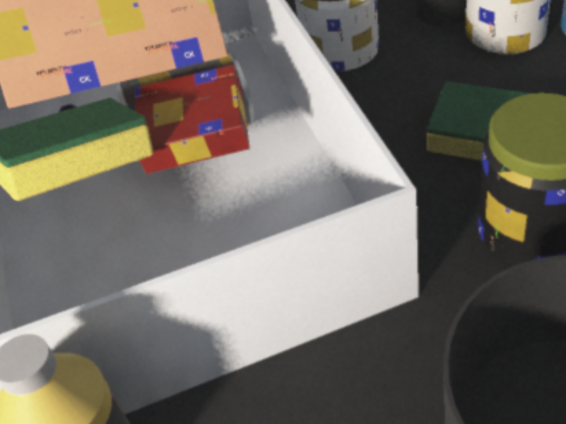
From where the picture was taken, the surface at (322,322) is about 23.2 inches away.
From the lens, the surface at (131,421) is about 22.6 inches away.
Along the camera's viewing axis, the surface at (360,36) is 30.8 inches out.
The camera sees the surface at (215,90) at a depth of 26.0 inches.
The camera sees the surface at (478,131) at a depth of 26.9 inches.
